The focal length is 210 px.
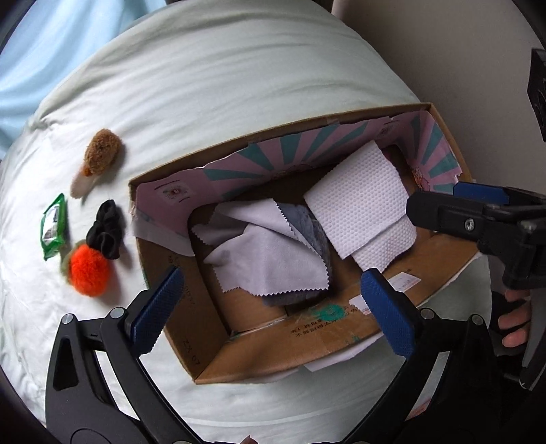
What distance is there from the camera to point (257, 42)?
10.85 inches

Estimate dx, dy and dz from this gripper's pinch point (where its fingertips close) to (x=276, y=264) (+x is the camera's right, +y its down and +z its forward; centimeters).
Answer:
(0.4, 0.1, 1.8)

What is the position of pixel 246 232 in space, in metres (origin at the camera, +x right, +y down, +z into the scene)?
(-0.019, 0.015, 0.164)

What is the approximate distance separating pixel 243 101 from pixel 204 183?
0.151m

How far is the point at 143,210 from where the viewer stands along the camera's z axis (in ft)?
0.474

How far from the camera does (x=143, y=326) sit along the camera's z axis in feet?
0.211

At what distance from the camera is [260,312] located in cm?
19.8

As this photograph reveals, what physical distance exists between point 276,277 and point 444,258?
15.7 centimetres

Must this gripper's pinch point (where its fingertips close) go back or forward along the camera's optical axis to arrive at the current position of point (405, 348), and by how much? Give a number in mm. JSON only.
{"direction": "back", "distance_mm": 74}

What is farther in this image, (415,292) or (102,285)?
(102,285)

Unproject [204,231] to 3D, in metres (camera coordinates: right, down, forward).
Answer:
(-0.066, 0.017, 0.201)

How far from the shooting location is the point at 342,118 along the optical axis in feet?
0.484

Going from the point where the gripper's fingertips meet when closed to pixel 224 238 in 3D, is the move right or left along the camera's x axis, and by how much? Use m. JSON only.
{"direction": "left", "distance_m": 0.044}

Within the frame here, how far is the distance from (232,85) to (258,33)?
0.505 feet

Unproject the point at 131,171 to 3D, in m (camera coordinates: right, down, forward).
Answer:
(-0.194, -0.060, 0.242)

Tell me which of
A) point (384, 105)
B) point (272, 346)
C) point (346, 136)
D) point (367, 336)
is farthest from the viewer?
point (384, 105)

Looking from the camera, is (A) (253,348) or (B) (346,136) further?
(B) (346,136)

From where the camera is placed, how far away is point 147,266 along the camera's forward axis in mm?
131

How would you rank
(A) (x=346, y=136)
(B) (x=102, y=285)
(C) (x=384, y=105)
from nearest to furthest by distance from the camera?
1. (A) (x=346, y=136)
2. (B) (x=102, y=285)
3. (C) (x=384, y=105)

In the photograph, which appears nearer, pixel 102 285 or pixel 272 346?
pixel 272 346

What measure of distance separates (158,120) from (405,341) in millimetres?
348

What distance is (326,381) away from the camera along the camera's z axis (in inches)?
7.11

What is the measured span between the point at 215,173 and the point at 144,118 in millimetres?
208

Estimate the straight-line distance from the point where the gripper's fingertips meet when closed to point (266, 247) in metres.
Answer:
0.024

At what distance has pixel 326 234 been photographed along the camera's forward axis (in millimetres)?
183

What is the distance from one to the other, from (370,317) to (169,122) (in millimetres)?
322

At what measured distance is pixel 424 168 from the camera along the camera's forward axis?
19.5 cm
